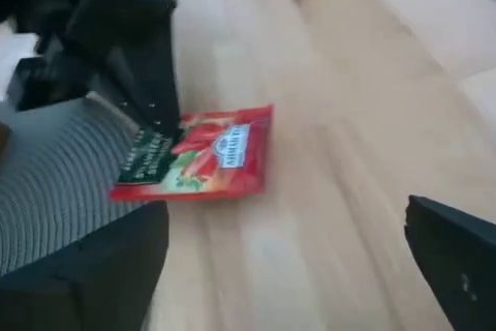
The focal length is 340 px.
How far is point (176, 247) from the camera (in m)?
0.16
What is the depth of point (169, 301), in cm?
14.3
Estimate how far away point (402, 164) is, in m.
0.14
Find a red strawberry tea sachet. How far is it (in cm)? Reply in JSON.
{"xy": [208, 167], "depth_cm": 15.7}
